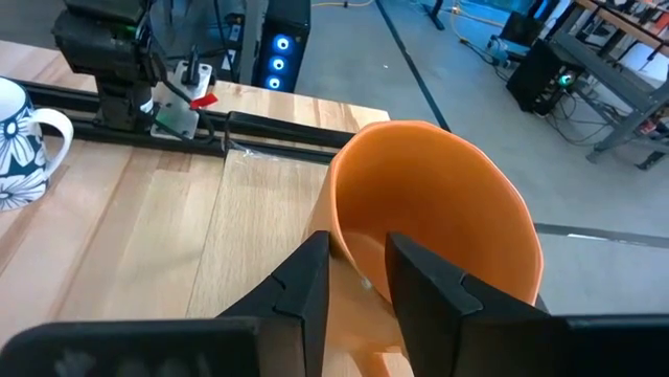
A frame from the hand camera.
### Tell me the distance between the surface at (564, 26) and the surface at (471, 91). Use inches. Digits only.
40.7

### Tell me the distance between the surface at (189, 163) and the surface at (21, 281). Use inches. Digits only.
7.9

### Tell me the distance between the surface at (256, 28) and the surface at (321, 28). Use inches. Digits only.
73.9

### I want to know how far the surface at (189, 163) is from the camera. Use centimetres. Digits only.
43.5

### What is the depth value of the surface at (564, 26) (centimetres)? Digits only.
303.2

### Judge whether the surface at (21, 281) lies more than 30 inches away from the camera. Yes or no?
no

